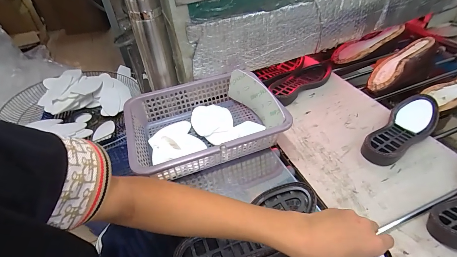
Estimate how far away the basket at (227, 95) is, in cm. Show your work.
Edge pixels: (127, 156), (290, 114)
Actual size ≈ 38.6 cm
Size in pixels = √((290 − 127)² + (156 − 114)²) = 168 px
Focal length ≈ 240 px
Distance from the camera = focal length × actual size ÷ size in pixels = 240 × 38.6 ÷ 168 = 55.1 cm
